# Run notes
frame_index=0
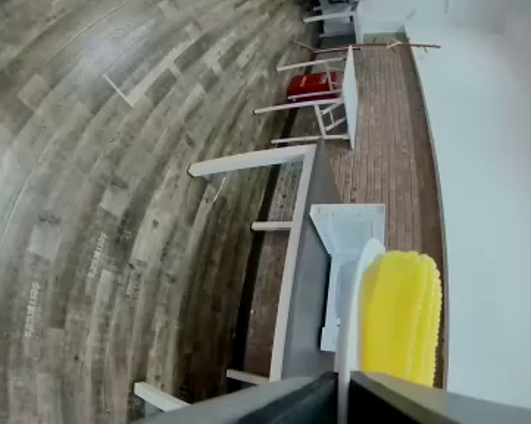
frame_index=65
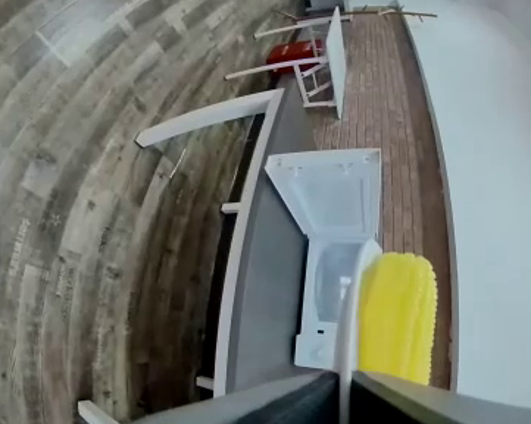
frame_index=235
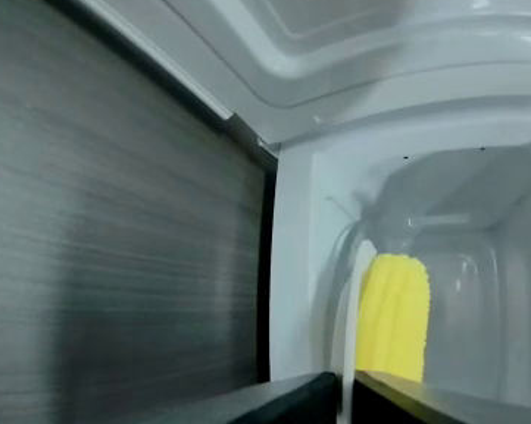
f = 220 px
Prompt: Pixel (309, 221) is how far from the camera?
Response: roughly 0.13 meters

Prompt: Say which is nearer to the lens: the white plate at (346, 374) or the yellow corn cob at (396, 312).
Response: the white plate

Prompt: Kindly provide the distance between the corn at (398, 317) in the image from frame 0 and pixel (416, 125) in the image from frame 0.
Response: roughly 2.28 meters

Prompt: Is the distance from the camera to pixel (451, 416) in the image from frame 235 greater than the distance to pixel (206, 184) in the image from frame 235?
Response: nope

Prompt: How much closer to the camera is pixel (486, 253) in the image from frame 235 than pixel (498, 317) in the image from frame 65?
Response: 0.33 meters

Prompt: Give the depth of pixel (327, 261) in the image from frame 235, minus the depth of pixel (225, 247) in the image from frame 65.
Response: -1.39 meters

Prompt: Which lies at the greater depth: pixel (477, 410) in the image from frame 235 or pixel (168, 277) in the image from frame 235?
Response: pixel (168, 277) in the image from frame 235

